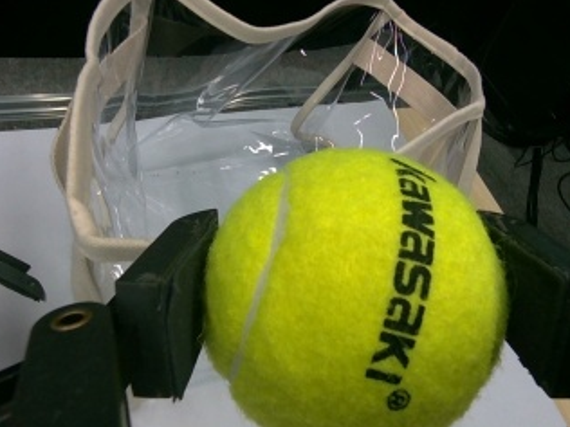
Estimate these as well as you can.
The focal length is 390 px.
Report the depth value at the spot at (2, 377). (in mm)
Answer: 65 mm
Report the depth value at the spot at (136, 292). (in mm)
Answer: 68 mm
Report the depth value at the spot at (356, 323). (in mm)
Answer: 64 mm
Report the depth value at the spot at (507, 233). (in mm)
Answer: 84 mm
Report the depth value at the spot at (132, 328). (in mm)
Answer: 70 mm
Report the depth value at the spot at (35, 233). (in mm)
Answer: 338 mm
